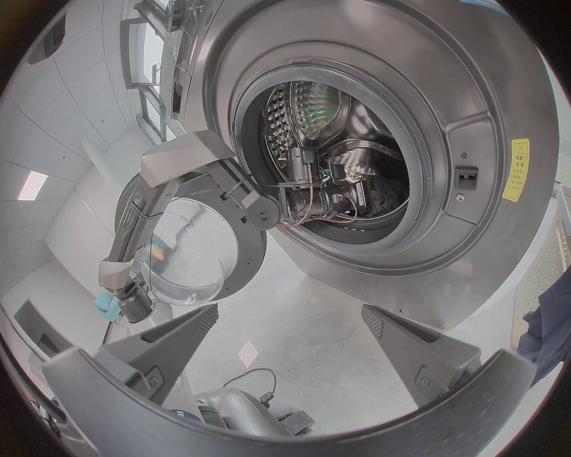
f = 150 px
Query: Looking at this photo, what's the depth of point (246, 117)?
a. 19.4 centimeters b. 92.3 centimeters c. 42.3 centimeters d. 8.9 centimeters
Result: a. 19.4 centimeters
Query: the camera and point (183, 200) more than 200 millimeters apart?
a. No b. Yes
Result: b. Yes
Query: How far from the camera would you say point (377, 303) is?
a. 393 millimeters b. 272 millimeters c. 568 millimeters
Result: a. 393 millimeters
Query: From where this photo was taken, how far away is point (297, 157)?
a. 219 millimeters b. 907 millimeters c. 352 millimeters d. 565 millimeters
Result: a. 219 millimeters
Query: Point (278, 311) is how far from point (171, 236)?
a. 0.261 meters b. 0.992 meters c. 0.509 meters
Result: c. 0.509 meters
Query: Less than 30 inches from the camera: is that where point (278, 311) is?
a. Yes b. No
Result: a. Yes
